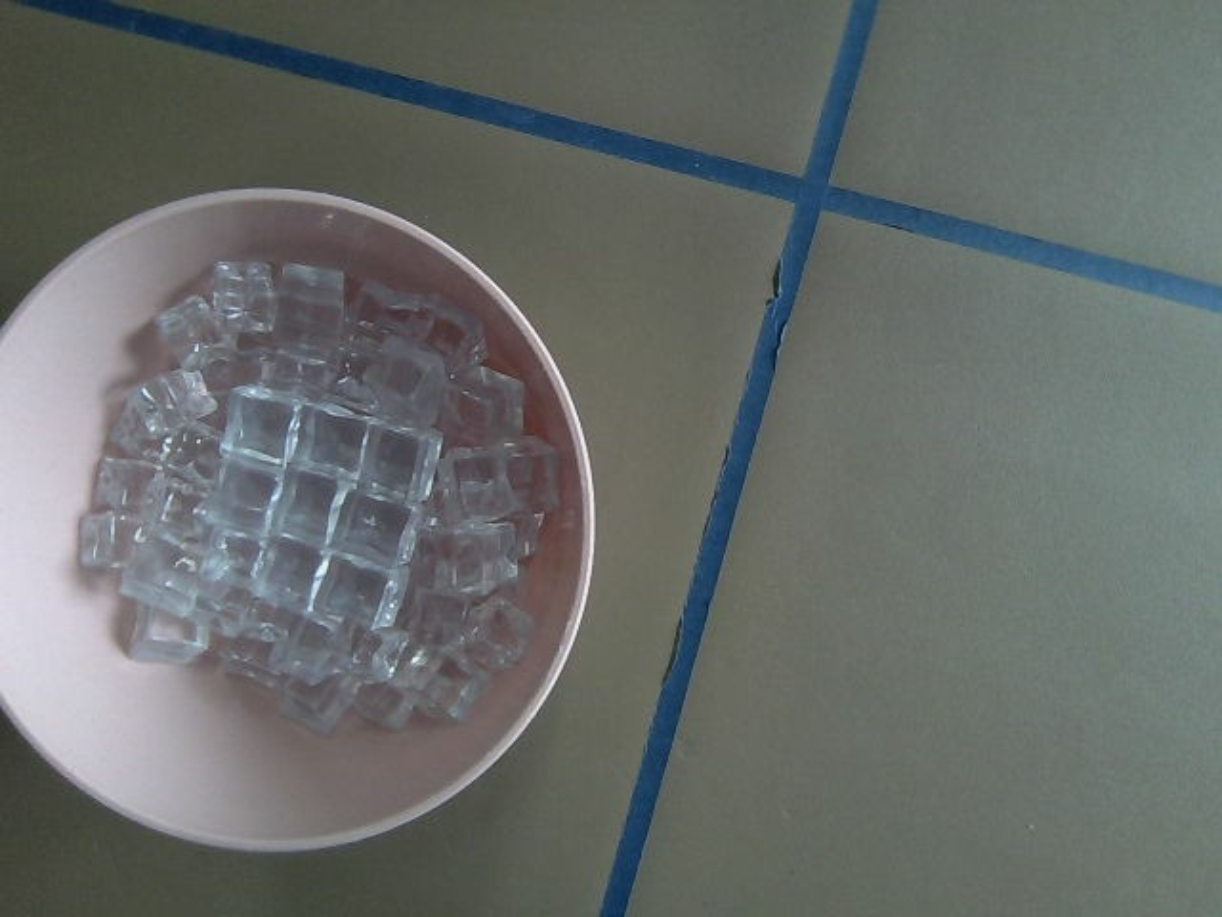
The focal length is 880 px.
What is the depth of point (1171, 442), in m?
0.348
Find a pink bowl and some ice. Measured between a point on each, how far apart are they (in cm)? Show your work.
Pink bowl: pixel (184, 749), depth ~ 30.5 cm
Ice: pixel (163, 639), depth ~ 31.9 cm
Gap across the image ~ 3.8 cm
Depth gap = 31.9 - 30.5 = 1.4 cm
Distance = sqrt(gap across the image**2 + depth gap**2) = sqrt(3.8**2 + 1.4**2) = 4.0 cm
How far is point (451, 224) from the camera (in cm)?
35.8
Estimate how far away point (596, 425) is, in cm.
35.7
